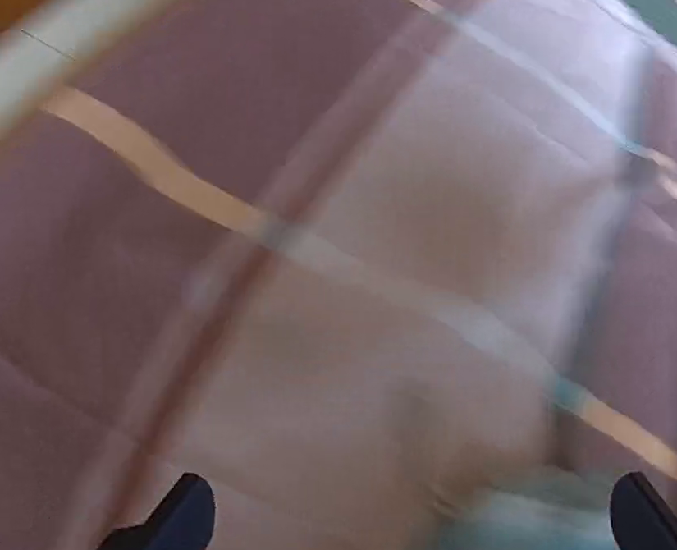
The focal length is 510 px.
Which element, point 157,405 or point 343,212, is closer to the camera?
point 157,405

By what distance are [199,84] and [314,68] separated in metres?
0.061

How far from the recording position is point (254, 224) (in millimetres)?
204

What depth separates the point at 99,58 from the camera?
0.196m

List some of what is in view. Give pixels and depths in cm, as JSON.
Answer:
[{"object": "quilt", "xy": [265, 270], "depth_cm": 19.8}]

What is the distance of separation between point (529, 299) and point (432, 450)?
3.58 inches

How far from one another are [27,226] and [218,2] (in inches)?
5.81

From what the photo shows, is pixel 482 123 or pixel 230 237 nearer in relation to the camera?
pixel 230 237

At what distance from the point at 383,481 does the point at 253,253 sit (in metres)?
0.102

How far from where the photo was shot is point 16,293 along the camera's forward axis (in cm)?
15.7

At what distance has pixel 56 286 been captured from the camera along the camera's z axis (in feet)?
0.544

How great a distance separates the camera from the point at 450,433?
0.194m

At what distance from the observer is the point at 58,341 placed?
0.162m

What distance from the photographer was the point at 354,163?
0.755 ft

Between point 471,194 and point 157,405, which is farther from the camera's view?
point 471,194

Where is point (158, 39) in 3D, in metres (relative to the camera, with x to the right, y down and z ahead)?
(-0.087, -0.112, 0.210)

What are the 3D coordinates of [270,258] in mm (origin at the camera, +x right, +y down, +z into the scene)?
(-27, -7, 200)

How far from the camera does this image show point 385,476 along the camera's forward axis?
0.180 m
